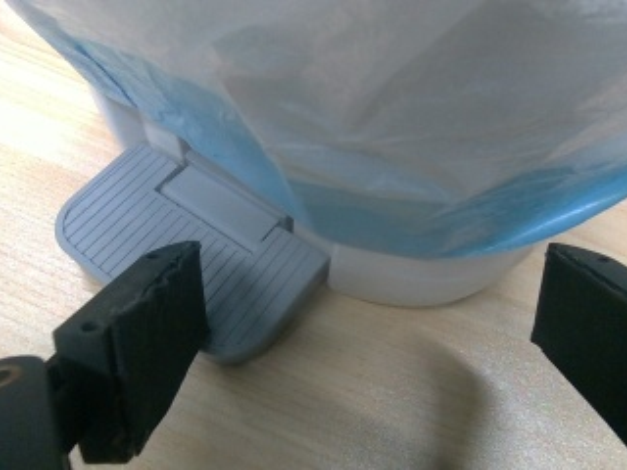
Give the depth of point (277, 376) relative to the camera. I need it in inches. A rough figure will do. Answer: 4
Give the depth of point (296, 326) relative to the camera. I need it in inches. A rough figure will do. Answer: 5
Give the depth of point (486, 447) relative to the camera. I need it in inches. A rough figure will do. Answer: 4
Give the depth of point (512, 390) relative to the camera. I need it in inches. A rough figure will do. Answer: 4
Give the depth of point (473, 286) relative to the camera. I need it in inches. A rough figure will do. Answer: 5
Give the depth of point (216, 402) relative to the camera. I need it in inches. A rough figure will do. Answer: 4
